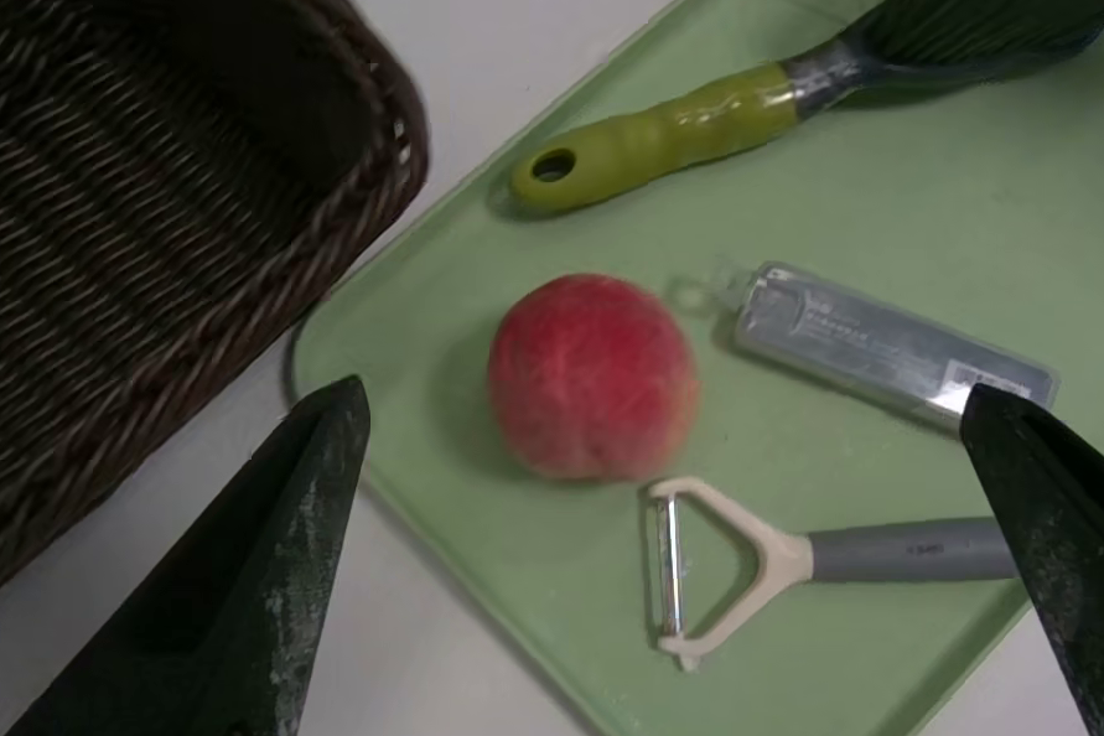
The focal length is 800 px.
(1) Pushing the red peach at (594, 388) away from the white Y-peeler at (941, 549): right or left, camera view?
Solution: left
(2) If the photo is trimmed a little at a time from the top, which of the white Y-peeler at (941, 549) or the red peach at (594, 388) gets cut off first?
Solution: the red peach
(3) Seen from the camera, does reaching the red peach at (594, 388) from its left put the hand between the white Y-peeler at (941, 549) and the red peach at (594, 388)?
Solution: no
